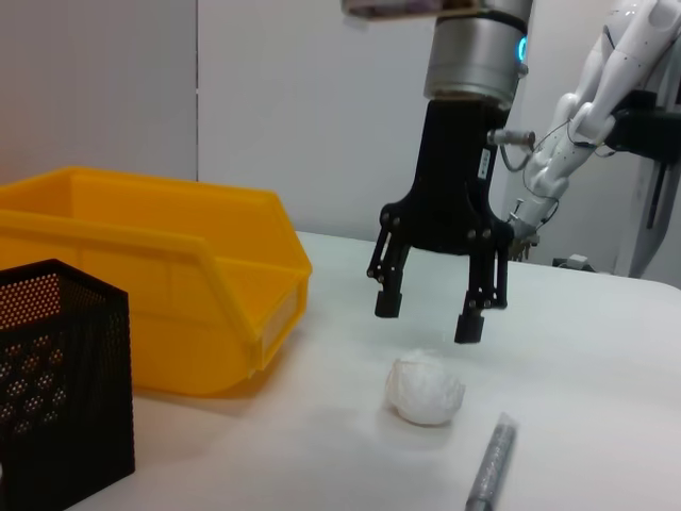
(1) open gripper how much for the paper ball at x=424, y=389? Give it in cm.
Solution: Around 5.1 centimeters.
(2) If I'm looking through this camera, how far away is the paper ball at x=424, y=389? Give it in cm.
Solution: Around 41.5 centimeters.
